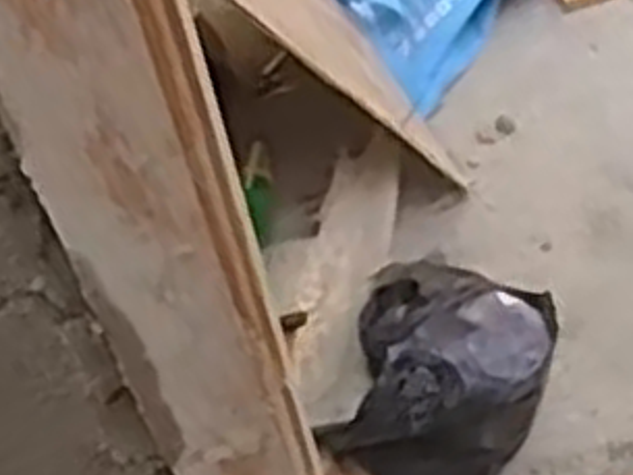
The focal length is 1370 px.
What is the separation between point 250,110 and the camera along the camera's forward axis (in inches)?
67.50

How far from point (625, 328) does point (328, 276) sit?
0.327m

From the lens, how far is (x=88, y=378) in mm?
485

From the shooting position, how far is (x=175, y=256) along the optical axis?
0.442 metres

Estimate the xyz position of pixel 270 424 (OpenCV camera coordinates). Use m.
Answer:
(-0.016, 0.071, 0.539)

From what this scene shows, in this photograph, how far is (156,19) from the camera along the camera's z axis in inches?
14.49

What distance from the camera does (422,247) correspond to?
5.159 ft

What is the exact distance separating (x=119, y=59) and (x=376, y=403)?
99.8 centimetres

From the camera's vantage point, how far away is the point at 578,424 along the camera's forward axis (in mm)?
1397

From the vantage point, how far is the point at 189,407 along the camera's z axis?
20.14 inches

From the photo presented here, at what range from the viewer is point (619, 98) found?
5.452 ft

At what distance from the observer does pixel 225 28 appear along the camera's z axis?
1659 millimetres

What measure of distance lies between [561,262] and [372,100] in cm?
28.0

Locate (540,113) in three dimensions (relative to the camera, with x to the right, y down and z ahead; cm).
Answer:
(27.3, -15.3, 166.5)

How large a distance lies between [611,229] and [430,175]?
223 millimetres

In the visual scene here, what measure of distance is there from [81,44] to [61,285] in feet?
0.326

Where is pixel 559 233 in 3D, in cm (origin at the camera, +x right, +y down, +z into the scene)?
(27.6, -0.4, 155.0)

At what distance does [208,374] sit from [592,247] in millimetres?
1088
